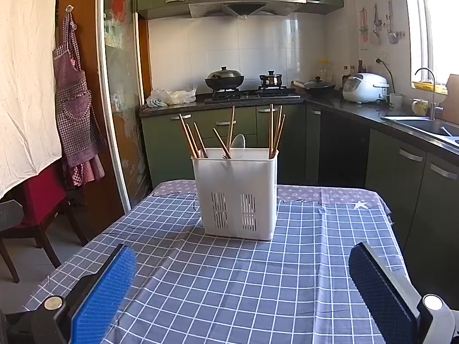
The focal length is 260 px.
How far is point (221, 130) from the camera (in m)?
1.972
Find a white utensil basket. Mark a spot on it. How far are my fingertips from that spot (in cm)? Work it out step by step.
Where the fingertips would meet: at (241, 248), depth ≈ 12.9 cm
White utensil basket: at (237, 189), depth ≈ 44.3 cm
Forward = object depth - fingertip depth = 44.3 - 12.9 = 31.4 cm
Right of the fingertips ≈ -0.3 cm
Down from the fingertips ≈ -1.3 cm
Total distance = sqrt(forward^2 + right^2 + down^2) = sqrt(31.4^2 + (-0.3)^2 + (-1.3)^2) = 31.4 cm
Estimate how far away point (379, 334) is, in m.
0.252
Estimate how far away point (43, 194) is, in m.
1.158
